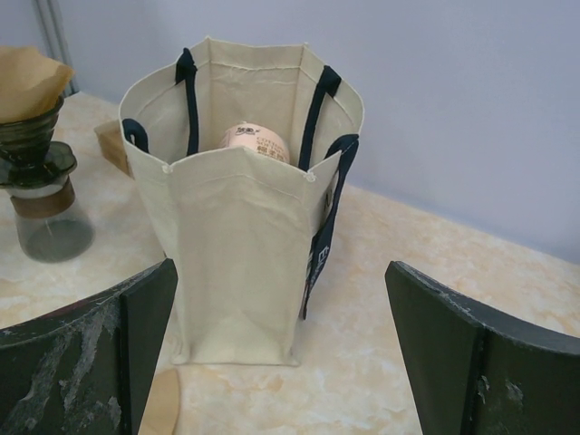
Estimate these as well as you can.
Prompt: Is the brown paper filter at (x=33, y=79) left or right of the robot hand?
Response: left

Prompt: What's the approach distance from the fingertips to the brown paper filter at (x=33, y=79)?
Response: About 25.3 centimetres along the axis.

